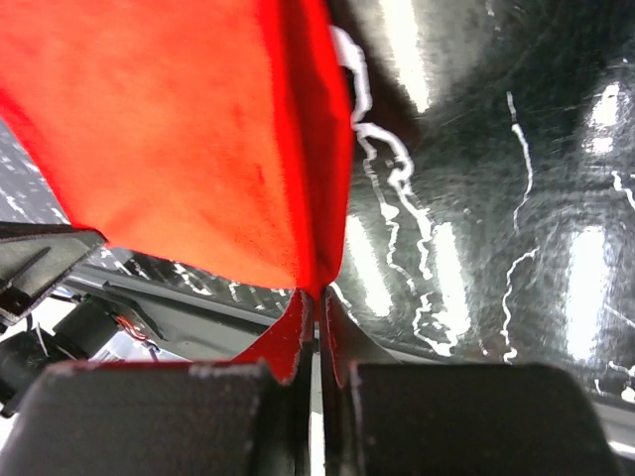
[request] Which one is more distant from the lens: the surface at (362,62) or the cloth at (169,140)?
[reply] the cloth at (169,140)
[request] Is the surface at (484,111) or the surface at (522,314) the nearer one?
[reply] the surface at (484,111)
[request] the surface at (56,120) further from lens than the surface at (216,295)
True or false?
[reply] false
